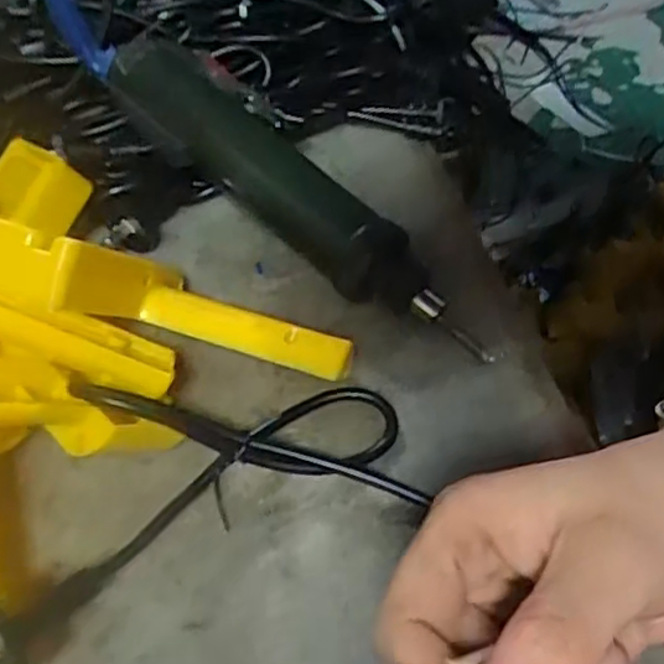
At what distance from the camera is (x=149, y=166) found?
442 millimetres

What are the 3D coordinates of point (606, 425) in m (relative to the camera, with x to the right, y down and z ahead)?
(0.397, 0.135, 1.129)

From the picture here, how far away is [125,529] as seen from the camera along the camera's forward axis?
0.344 metres

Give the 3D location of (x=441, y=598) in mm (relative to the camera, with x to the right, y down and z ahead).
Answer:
(28, 68, 201)

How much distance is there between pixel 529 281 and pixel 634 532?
1.166 m

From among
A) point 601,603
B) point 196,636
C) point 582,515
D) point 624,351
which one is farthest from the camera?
point 624,351

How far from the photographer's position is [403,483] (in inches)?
13.25

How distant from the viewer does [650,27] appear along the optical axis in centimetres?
189.0

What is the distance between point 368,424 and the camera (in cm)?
35.8

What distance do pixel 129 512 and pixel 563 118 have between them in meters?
1.551

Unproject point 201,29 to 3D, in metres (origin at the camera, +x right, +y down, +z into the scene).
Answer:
(-0.077, -0.179, 0.467)

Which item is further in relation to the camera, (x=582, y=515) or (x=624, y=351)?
(x=624, y=351)

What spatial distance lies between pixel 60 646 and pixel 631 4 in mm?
2105

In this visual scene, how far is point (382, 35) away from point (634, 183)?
3.260 feet

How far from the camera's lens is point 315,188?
0.382 metres

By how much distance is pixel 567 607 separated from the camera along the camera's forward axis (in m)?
0.184

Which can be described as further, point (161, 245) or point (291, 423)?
point (161, 245)

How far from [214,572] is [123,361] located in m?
0.095

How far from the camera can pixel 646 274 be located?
3.646 ft

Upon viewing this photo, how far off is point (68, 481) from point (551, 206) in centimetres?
122.5

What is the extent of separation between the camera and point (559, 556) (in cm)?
19.7

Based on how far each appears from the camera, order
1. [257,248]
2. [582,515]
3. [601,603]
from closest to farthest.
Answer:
[601,603]
[582,515]
[257,248]
